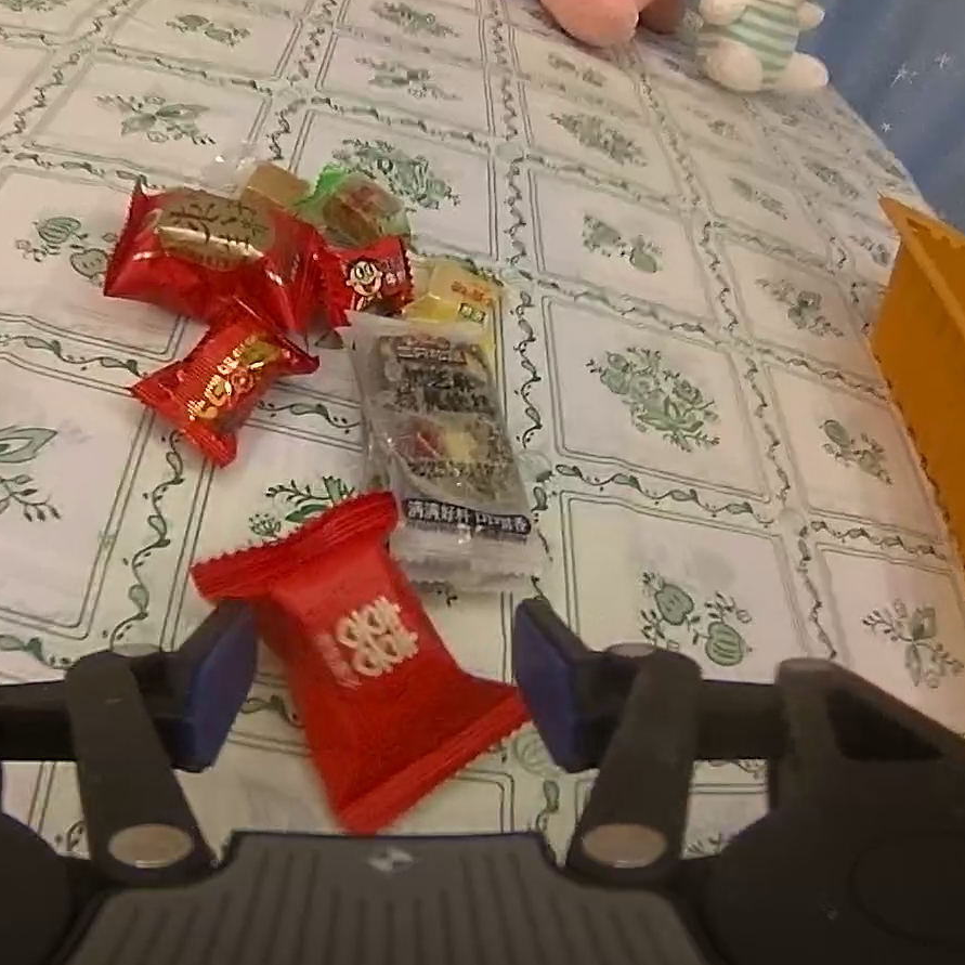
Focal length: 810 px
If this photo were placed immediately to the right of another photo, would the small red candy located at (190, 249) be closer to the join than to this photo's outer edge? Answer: yes
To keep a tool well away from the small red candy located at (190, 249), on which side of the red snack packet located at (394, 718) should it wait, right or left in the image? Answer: right
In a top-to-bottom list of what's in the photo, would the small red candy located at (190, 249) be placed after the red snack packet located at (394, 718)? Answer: no
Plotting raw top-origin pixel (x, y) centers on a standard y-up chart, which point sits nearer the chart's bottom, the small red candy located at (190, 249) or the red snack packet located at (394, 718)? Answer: the small red candy
